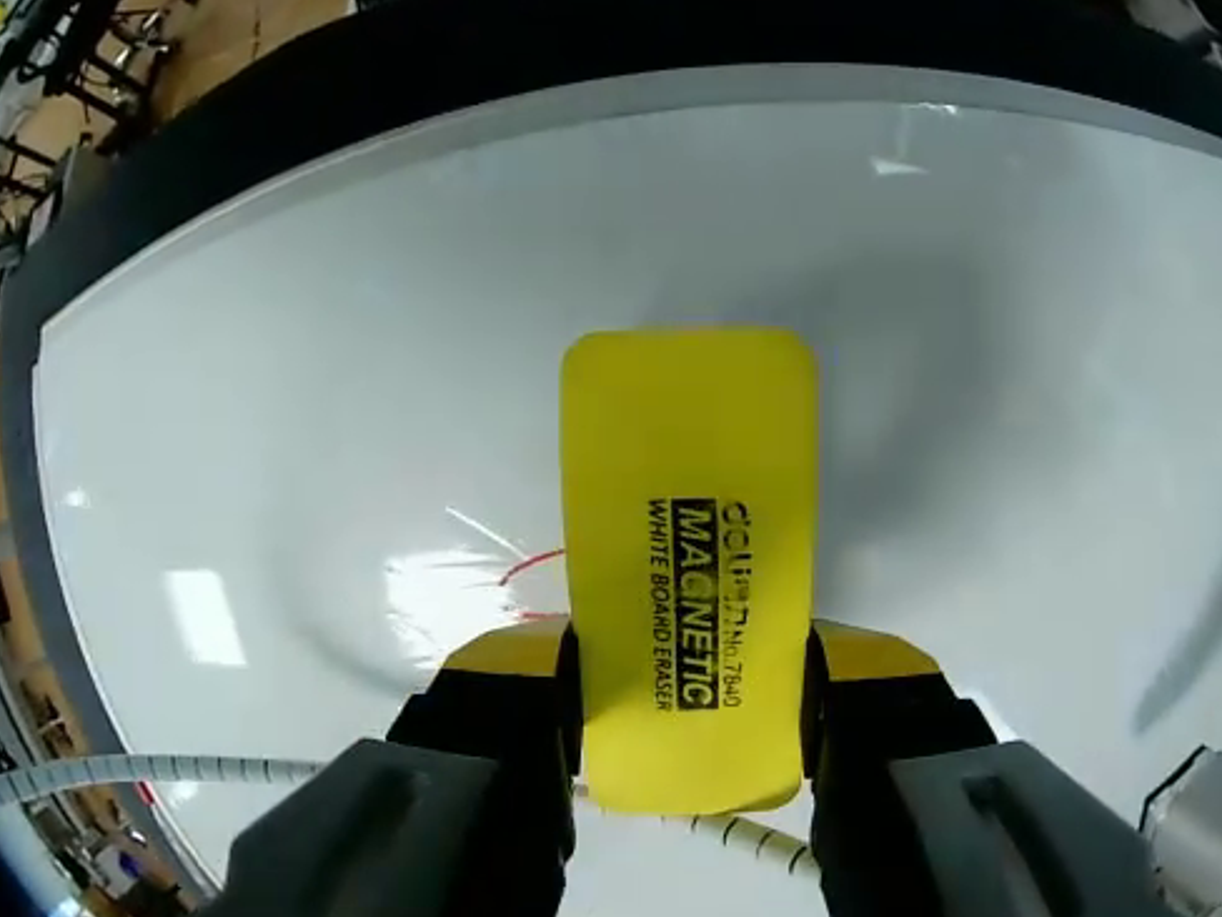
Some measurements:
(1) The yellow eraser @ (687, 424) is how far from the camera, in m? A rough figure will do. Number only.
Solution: 0.09
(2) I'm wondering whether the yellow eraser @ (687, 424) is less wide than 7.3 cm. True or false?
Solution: True
